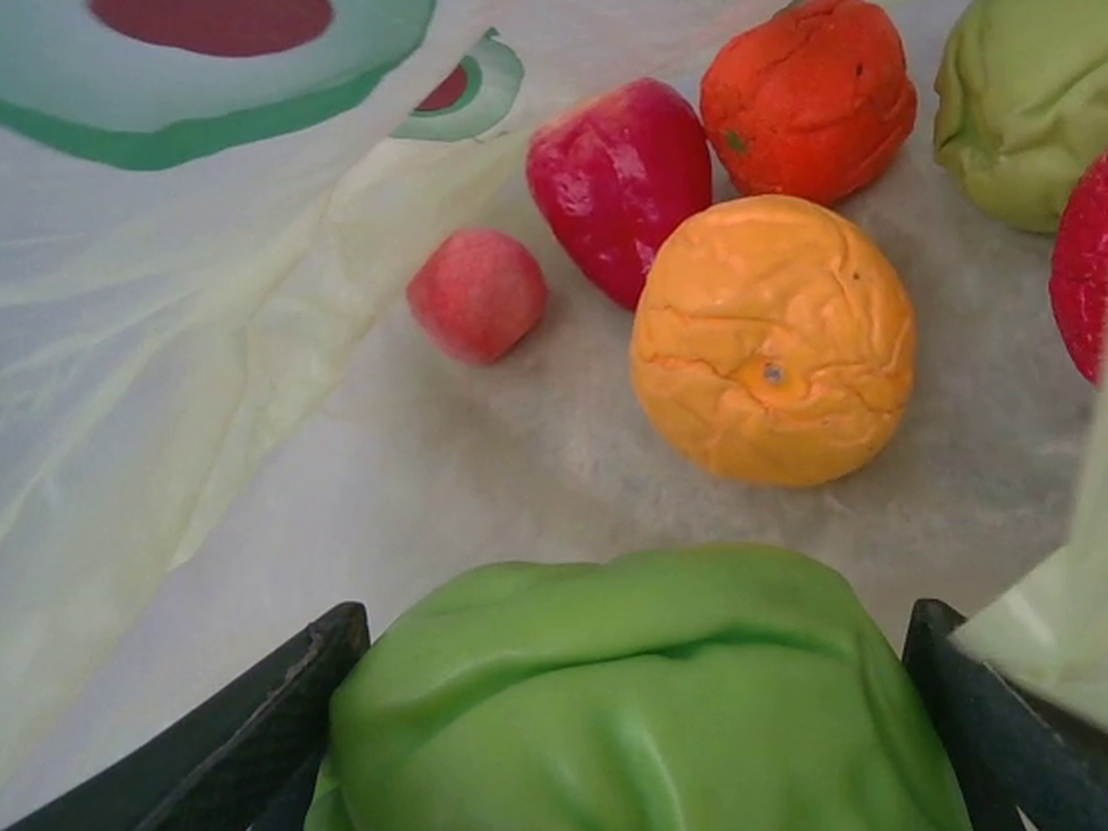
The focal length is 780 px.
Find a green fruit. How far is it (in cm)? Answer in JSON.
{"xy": [627, 728], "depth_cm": 6.1}
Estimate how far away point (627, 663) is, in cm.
6.7
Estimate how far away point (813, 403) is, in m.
0.163
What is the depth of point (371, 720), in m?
0.076
